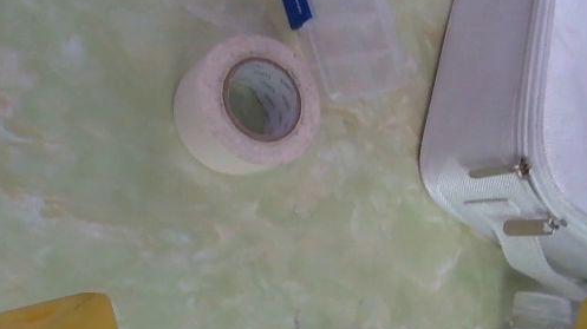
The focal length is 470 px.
**Edge to edge, how wide is the pale round roll @ (253, 63)?**
7.3 cm

**Estimate depth: the white box @ (560, 147).**
27.2 cm

**How far away from the viewer does the pale round roll @ (253, 63) sit?**
23.0 cm

